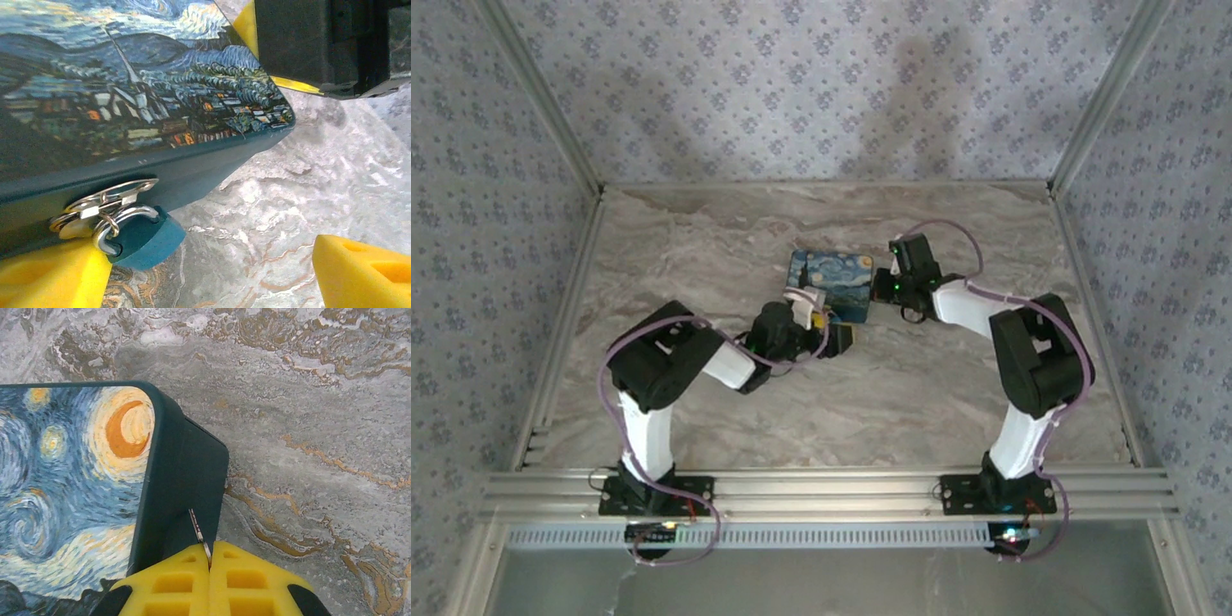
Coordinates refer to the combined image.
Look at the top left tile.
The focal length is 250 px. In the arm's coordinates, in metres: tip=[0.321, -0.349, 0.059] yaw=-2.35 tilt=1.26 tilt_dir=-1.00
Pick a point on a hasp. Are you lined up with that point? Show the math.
Hasp: at (110, 196)
Going straight down, the gripper lands at: (160, 275)
Gap right in the image ~ -0.042 m
Gap up in the image ~ -0.004 m
Image right, in the arm's axes = (cos(yaw), sin(yaw)) = (cos(-2.35), sin(-2.35)) = (-0.703, -0.711)
Image up, in the arm's axes = (-sin(yaw), cos(yaw)) = (0.711, -0.703)
Move = gap right * image right + gap up * image up = -0.042 * (-0.703, -0.711) + (-0.004) * (0.711, -0.703) = (0.027, 0.033) m
Target = tip + move = (0.321, -0.349) + (0.027, 0.033) = (0.348, -0.316) m
Distance to move = sqrt(0.027**2 + 0.033**2) = 0.043 m
Lined up (within 0.02 m)? 0.043 >= 0.02, so no
